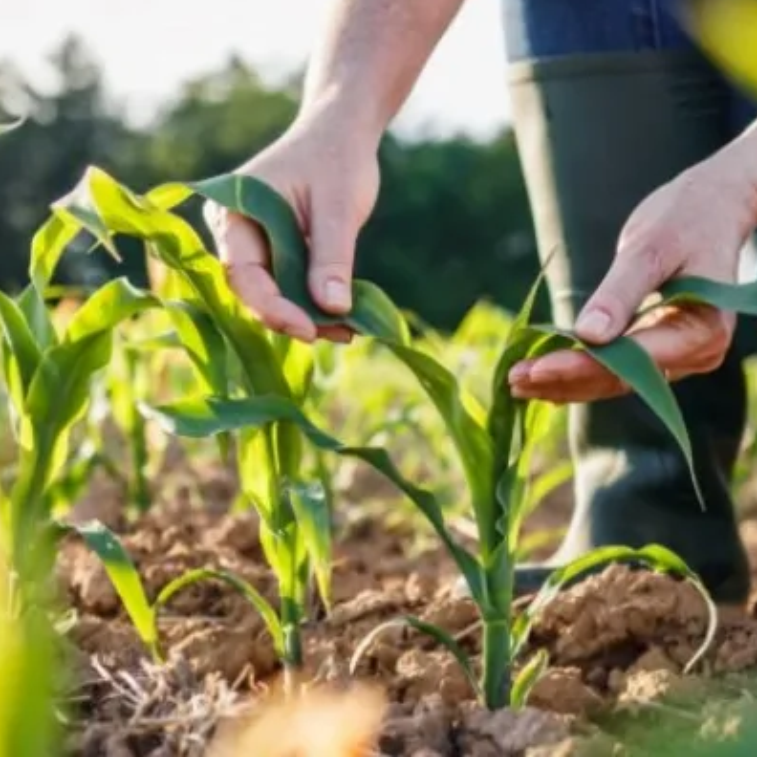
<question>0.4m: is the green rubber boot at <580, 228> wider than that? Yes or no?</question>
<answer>No.</answer>
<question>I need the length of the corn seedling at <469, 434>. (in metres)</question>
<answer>0.38</answer>
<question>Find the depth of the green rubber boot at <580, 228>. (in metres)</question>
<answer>2.07</answer>
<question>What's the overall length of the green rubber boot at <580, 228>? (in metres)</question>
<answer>0.41</answer>
